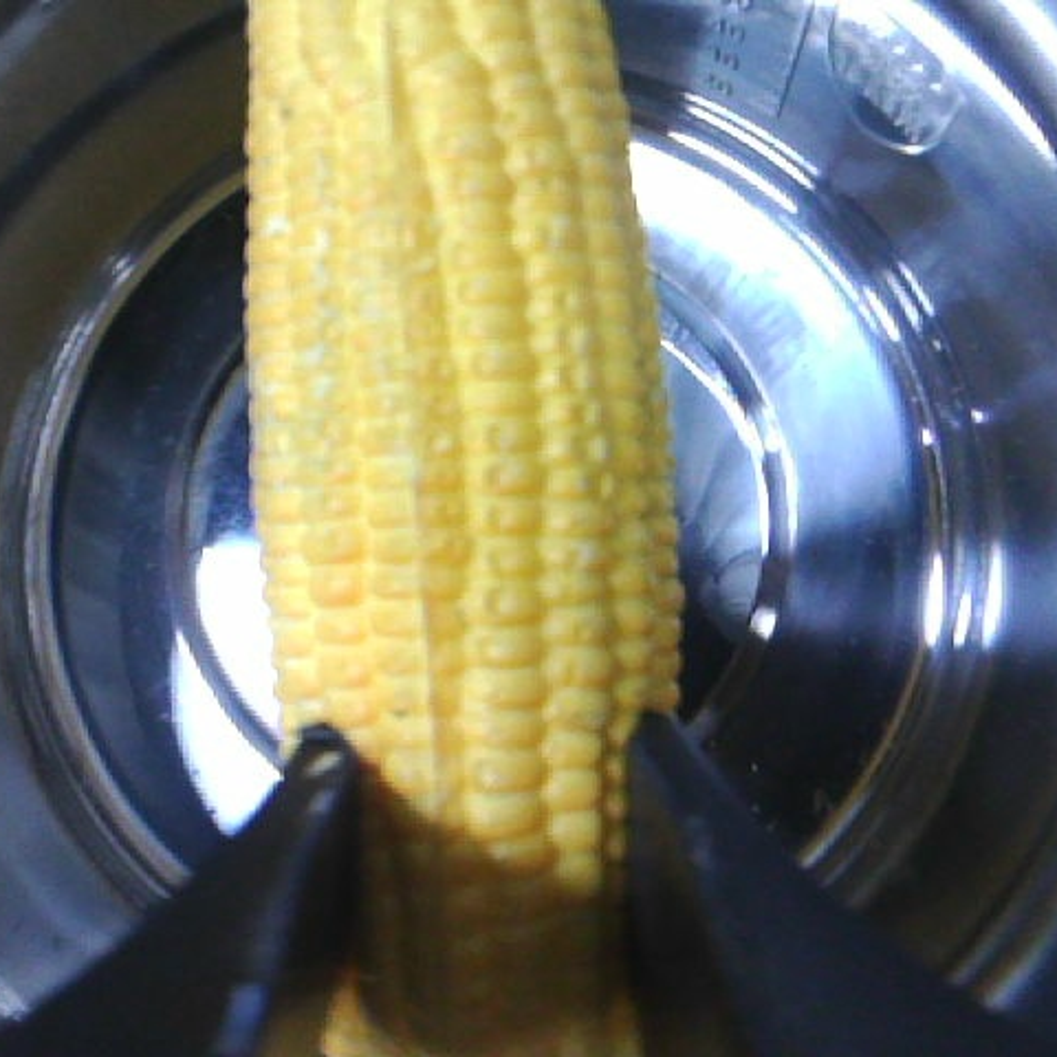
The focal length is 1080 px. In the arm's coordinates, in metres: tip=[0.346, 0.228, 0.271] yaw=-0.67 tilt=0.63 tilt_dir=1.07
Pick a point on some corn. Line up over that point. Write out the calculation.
Corn: pixel (461, 441)
Going straight down, the gripper lands at: (479, 798)
Gap right in the picture ≈ 0.004 m
Gap up in the picture ≈ 0.031 m
Picture right, in the arm's axes = (cos(yaw), sin(yaw)) = (cos(-0.67), sin(-0.67)) = (0.784, -0.621)
Picture up, in the arm's axes = (-sin(yaw), cos(yaw)) = (0.621, 0.784)
Move = gap right × picture right + gap up × picture up = 0.004 × (0.784, -0.621) + 0.031 × (0.621, 0.784) = (0.022, 0.022) m
New position = tip + move = (0.346, 0.228) + (0.022, 0.022) = (0.368, 0.250) m
Length of the move = √(0.022² + 0.022²) = 0.031 m
Lined up before moving (within 0.02 m)? 0.031 ≥ 0.02, so no
